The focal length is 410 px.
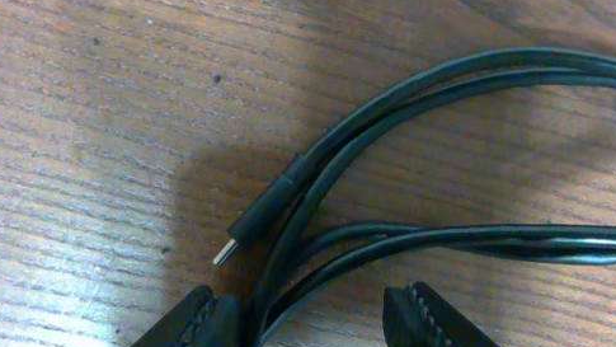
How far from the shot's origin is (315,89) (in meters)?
0.102

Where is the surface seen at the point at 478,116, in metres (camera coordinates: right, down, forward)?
(0.045, -0.015, 0.108)

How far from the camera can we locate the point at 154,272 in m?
0.100

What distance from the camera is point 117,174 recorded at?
0.321ft

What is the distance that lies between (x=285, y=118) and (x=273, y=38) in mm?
20

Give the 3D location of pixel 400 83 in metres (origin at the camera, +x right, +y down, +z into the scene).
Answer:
(0.023, -0.023, 0.104)

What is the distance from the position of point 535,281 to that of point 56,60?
134 millimetres

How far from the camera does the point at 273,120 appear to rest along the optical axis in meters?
0.102

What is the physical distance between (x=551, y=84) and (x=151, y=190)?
0.351 ft

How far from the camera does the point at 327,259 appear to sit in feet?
0.341

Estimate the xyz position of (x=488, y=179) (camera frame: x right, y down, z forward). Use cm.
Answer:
(4.8, 0.2, 10.9)

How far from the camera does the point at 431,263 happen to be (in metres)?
0.107

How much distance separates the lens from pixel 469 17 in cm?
10.6

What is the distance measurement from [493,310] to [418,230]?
0.104ft

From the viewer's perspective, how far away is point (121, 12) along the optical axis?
0.315 feet

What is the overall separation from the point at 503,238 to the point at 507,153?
2.3 centimetres

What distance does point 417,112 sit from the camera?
10.4 cm

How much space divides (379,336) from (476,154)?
0.054 meters
